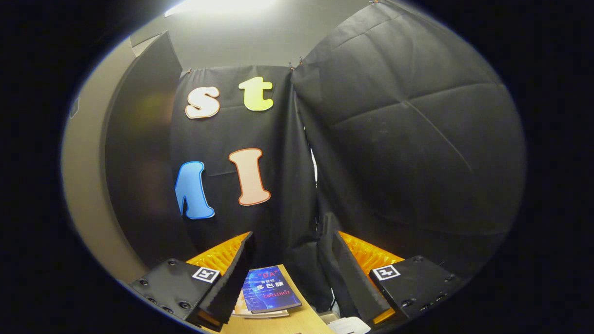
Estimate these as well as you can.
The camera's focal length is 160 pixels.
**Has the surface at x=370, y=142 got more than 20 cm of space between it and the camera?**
yes

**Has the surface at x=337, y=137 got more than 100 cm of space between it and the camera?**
no

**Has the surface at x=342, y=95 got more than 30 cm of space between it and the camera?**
yes

